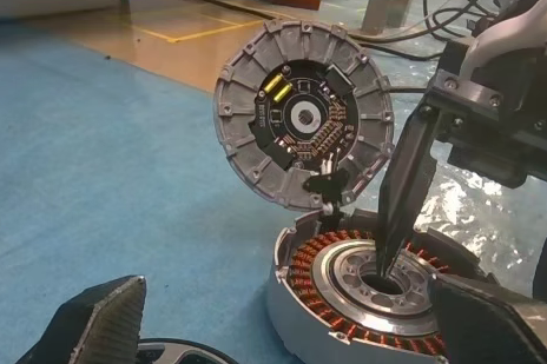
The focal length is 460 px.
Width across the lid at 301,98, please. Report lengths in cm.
approximately 9.0 cm
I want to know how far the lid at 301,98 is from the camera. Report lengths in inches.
approximately 9.1 in
